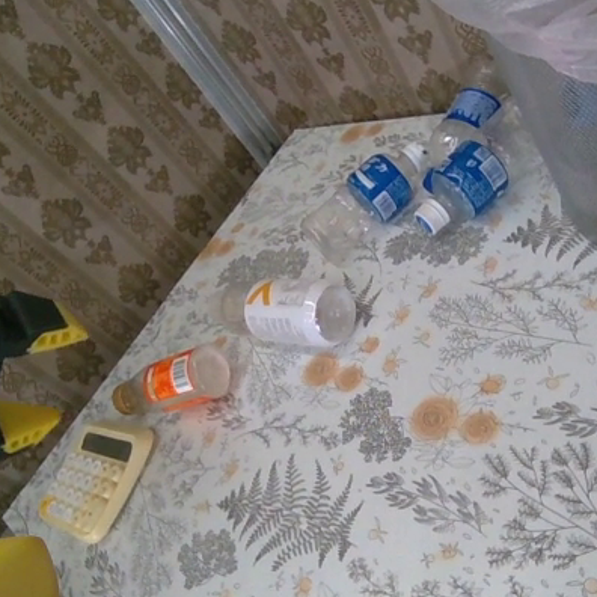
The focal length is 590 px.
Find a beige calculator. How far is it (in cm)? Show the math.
Position in the image: (97, 477)
Opposite edges: (66, 532), (126, 424)
Span in pixels = √((126 − 66)² + (532 − 424)²) = 124 px
Real span ≈ 12.7 cm
Depth = focal length × real span / span in pixels = 590 × 12.7 / 124 = 60.4 cm
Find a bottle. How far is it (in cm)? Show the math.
Position in the image: (193, 376)
Opposite edges: (163, 360), (179, 408)
Span in pixels = √((179 − 163)² + (408 − 360)²) = 51 px
Real span ≈ 5.6 cm
Depth = focal length × real span / span in pixels = 590 × 5.6 / 51 = 64.8 cm
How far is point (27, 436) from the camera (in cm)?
53.8
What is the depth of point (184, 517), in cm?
56.8
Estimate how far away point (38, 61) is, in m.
0.743
